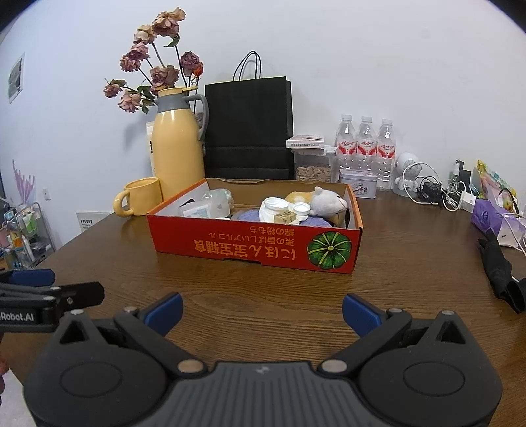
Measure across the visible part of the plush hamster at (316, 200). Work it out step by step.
Physical size ≈ 4.9 cm
Endpoints: (312, 215), (321, 188)
Size in pixels = √((321 − 312)² + (215 − 188)²) = 28 px
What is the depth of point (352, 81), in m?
0.59
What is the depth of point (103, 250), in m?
0.41
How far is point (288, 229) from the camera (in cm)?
31.2
